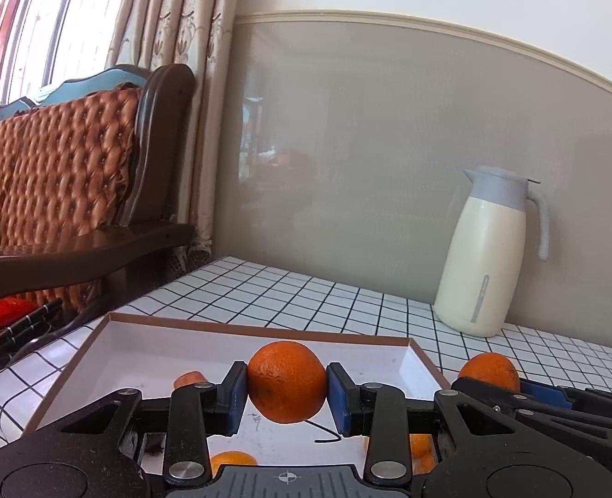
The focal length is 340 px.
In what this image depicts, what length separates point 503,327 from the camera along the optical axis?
22.00 inches

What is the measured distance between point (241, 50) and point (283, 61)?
0.106 meters

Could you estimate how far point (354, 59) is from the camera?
612 millimetres

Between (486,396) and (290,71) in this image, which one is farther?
(290,71)

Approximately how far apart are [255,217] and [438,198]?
37.1 centimetres

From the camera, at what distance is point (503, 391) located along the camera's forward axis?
14.1cm

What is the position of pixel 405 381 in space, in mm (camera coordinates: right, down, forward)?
(111, 142, 346)

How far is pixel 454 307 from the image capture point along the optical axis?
513mm

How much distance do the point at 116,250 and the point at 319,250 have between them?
15.25 inches

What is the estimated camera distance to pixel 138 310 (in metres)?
0.415

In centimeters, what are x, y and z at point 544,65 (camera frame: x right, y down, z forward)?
(48.5, -38.8, 50.2)

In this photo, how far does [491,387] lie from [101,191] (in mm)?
653

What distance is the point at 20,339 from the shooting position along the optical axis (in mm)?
425

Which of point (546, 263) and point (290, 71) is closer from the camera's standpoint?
point (546, 263)

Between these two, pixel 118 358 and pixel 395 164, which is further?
pixel 395 164

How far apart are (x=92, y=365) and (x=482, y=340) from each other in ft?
1.757

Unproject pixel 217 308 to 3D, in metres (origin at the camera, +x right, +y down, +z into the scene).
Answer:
(-0.125, 0.082, 0.471)

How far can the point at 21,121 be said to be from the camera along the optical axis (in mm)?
682

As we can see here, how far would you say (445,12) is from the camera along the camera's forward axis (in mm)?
547

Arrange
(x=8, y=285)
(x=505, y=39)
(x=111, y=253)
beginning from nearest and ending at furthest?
(x=8, y=285) < (x=111, y=253) < (x=505, y=39)

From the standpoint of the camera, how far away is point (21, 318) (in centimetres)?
44.5

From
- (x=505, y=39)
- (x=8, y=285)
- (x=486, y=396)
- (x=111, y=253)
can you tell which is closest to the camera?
(x=486, y=396)

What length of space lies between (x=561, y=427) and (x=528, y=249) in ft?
1.959
